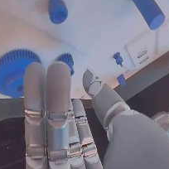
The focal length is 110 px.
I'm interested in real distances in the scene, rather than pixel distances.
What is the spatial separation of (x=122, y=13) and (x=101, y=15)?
0.026 m

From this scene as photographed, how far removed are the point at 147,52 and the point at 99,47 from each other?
13.5 centimetres

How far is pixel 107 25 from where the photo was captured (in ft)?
0.447

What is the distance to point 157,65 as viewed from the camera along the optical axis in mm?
368

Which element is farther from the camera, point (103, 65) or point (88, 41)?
point (103, 65)

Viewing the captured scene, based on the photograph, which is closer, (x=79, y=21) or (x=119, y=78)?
(x=79, y=21)

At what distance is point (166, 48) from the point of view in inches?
10.26

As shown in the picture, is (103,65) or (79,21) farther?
(103,65)

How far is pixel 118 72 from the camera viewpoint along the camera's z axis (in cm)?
28.6

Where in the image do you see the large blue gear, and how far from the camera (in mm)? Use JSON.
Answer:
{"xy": [17, 72], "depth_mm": 111}

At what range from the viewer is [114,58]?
0.220 metres

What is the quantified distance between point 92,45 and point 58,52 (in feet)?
0.162

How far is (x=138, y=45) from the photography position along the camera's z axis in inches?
7.89

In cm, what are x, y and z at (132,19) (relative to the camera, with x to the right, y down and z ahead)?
(6.1, -7.5, 13.9)

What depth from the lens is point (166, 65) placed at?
0.427m

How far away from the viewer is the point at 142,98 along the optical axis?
2.318 feet

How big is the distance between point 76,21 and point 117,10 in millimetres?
45

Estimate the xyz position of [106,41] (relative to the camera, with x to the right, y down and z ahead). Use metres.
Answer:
(0.031, -0.053, 0.168)
